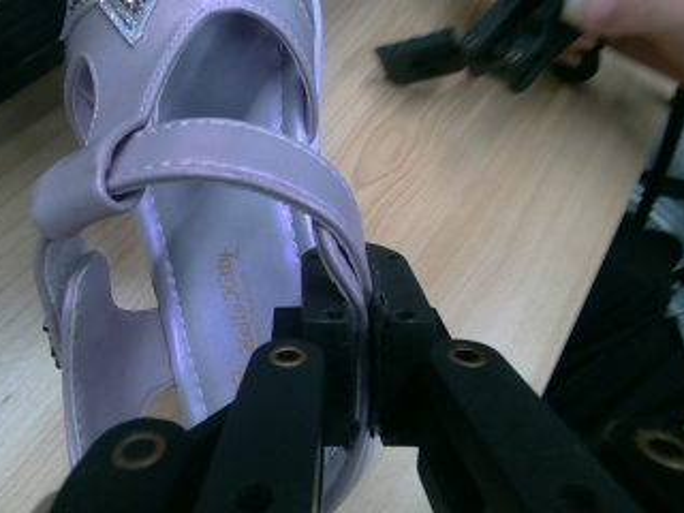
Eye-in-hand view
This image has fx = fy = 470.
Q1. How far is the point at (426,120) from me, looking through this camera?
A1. The camera is 10.1 in from the point at (426,120).

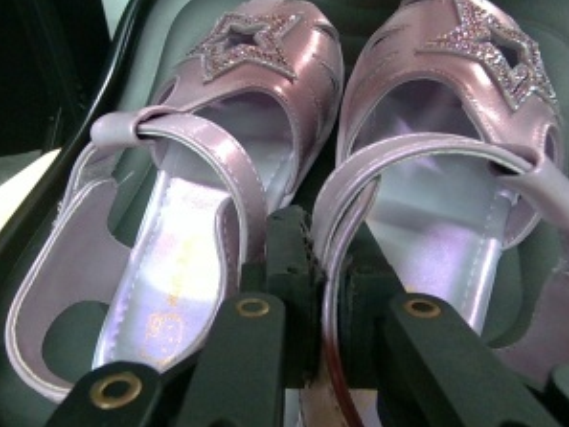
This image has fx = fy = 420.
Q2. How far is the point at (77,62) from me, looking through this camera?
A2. The camera is 63.8 in from the point at (77,62).

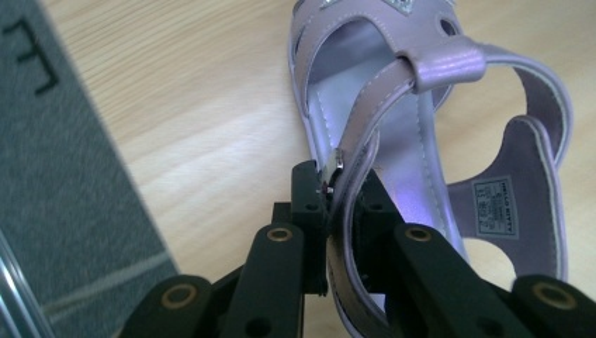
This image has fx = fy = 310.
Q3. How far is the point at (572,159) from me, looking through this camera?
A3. The camera is 6.7 in from the point at (572,159).

